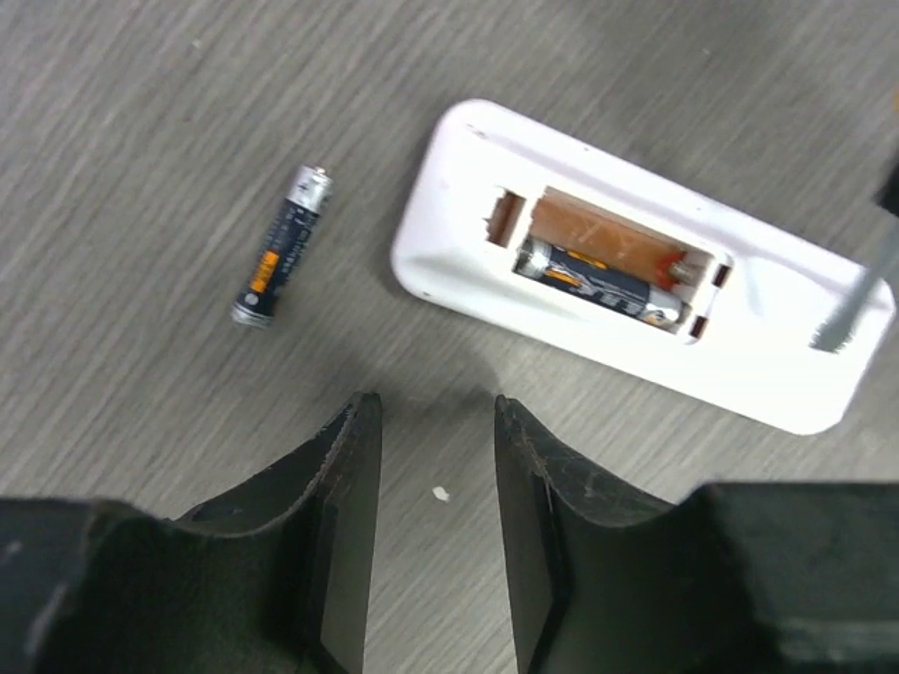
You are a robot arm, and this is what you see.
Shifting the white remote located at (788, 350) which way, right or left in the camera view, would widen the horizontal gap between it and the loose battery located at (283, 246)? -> Right.
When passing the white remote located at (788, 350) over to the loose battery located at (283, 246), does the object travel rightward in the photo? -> No.
